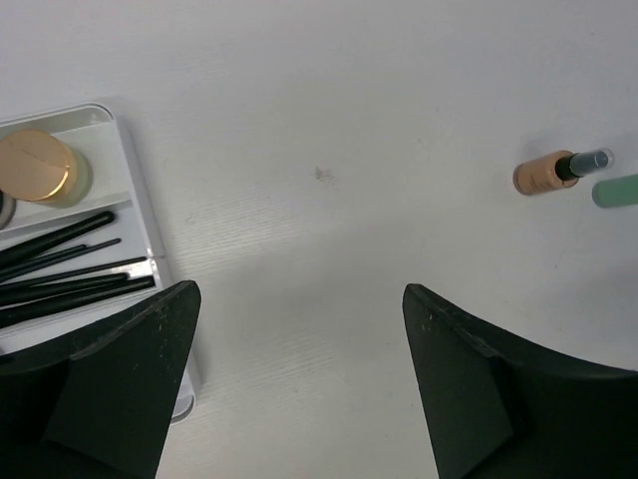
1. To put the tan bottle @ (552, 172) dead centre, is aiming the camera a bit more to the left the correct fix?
no
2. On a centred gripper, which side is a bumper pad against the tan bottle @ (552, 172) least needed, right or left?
left
